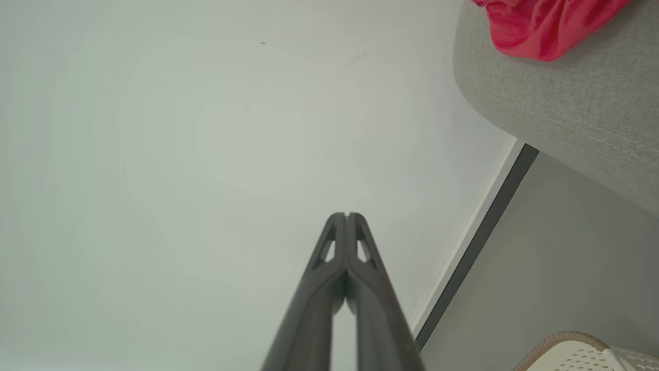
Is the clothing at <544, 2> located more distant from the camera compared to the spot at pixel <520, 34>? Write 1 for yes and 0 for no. 0
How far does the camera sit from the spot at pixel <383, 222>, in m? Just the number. 0.695
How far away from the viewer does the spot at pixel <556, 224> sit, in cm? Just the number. 55.3
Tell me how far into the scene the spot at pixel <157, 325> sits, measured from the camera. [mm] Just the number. 812
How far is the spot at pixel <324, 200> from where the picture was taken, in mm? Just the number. 666
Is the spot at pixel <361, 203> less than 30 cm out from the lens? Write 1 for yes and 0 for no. 0
